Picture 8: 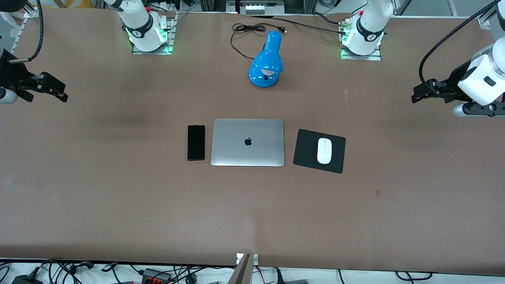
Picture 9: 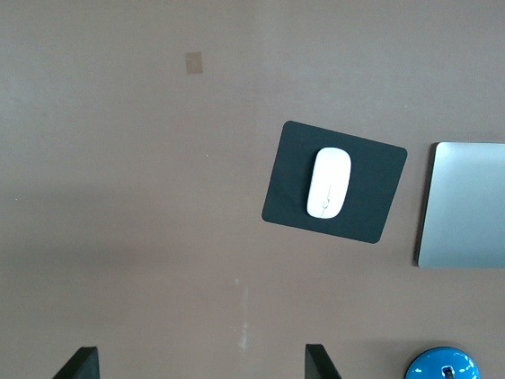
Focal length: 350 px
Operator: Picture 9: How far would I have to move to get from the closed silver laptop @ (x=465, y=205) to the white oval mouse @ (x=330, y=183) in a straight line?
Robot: 24.0 cm
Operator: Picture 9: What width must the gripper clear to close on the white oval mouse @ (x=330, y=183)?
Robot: 5.7 cm
